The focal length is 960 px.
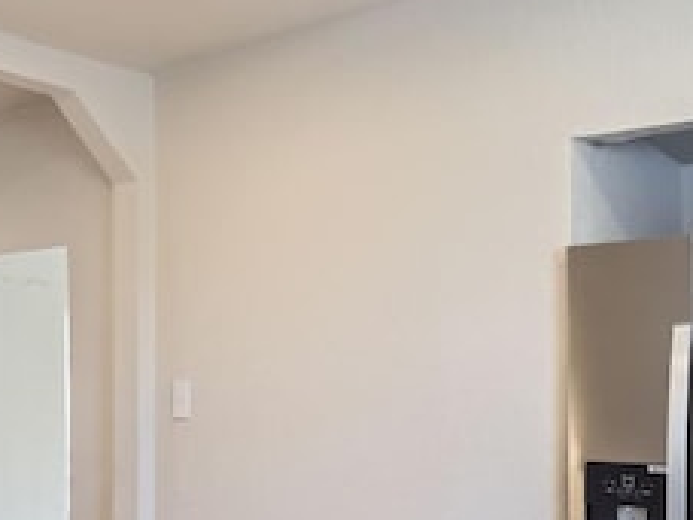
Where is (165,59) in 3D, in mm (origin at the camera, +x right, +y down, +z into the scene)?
(-576, -640, 3285)

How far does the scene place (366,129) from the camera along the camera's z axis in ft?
9.11

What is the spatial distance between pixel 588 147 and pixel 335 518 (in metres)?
1.25

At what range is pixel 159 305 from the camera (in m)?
3.33

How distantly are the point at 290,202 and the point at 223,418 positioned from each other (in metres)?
0.72

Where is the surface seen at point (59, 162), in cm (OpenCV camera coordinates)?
(-106, -35, 377)

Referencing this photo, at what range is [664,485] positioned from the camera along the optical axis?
6.80 ft

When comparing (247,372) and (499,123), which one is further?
(247,372)

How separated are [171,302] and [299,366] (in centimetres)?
63

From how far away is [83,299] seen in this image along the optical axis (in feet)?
11.9

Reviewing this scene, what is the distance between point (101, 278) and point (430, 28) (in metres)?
1.58

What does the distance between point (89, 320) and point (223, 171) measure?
33.1 inches

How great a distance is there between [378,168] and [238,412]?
900mm

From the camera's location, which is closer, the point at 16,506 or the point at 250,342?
the point at 250,342

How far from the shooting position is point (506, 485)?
7.78 feet

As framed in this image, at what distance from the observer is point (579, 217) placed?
2.36 m

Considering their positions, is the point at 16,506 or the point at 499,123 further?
the point at 16,506

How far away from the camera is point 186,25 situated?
9.72 ft

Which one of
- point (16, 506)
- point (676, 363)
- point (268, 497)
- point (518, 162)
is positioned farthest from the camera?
point (16, 506)

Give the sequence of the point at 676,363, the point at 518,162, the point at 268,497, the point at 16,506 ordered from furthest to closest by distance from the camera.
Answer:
the point at 16,506 > the point at 268,497 > the point at 518,162 > the point at 676,363

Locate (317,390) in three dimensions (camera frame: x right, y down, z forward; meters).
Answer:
(-0.08, 0.39, 2.82)

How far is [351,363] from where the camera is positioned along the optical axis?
9.00 feet

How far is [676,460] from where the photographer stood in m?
2.00
